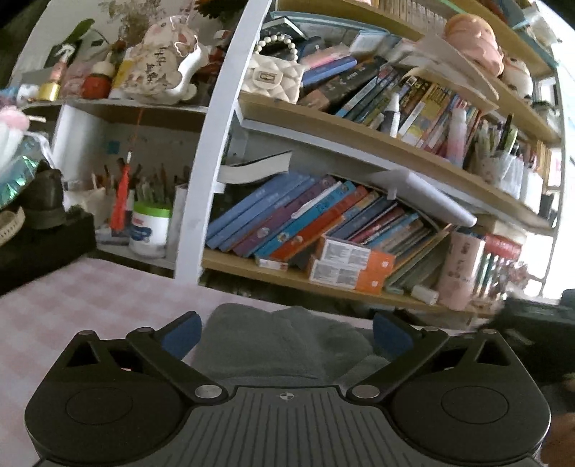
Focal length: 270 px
Q1. how much further is the white upright post at 212,151 than the pink checked cloth at 72,298 from the cam
Roughly is fine.
A1. 0.14 metres

Q2. what is distance of the green lid at 152,210 to the camera
Roughly is fine.
A2. 0.46 metres

Q3. What's farther from the viewpoint: point 449,142 or point 414,52?
A3. point 449,142

